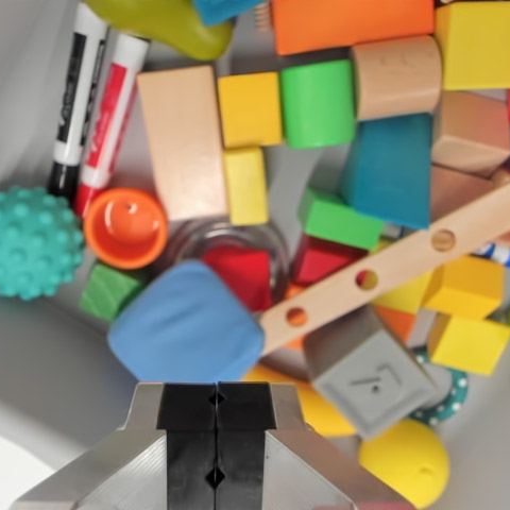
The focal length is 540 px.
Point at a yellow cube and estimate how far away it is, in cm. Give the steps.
Position in the image: (249, 96)
Edge pixels: (247, 74), (254, 146)
Apparent size = √((254 − 247)² + (146 − 74)²) = 72 px
True size ≈ 4.1 cm
Depth = focal length × true size / apparent size = 540 × 4.1 / 72 = 30.8 cm
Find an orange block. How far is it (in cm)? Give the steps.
Position in the image: (308, 26)
Edge pixels: (274, 27), (432, 27)
Apparent size = 432 − 274 = 158 px
True size ≈ 9.1 cm
Depth = focal length × true size / apparent size = 540 × 9.1 / 158 = 31.1 cm
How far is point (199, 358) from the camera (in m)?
0.31
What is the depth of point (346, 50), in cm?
33.5
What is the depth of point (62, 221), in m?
0.32
